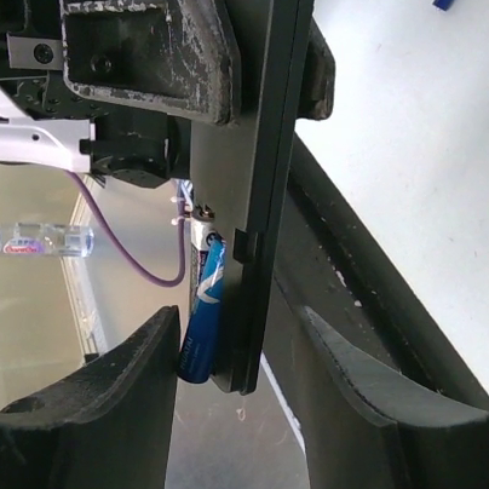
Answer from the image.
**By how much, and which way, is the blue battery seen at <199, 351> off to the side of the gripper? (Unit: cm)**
1.0 centimetres left.

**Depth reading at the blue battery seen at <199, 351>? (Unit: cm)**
Roughly 13.0 centimetres.

